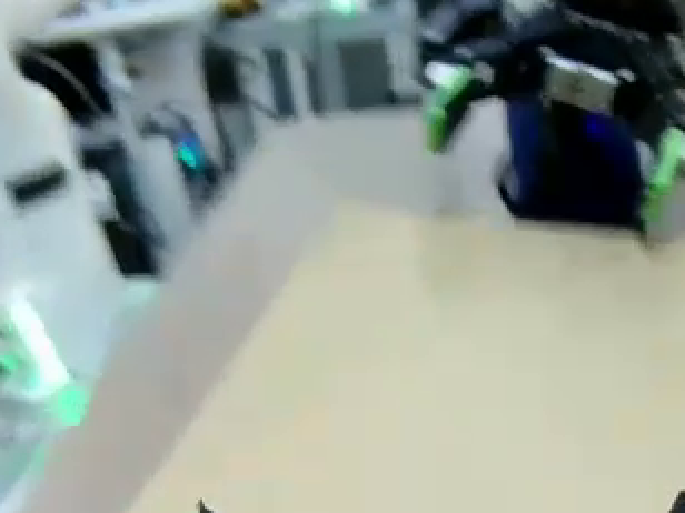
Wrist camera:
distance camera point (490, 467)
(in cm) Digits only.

21.7

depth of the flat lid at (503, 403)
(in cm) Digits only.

24.1

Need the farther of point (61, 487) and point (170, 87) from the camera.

point (170, 87)

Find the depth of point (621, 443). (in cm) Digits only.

22.0

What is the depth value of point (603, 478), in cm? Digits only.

20.9

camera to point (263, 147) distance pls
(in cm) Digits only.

78.2

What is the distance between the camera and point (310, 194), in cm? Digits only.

65.9

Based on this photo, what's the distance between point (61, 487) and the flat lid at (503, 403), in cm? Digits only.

25.1

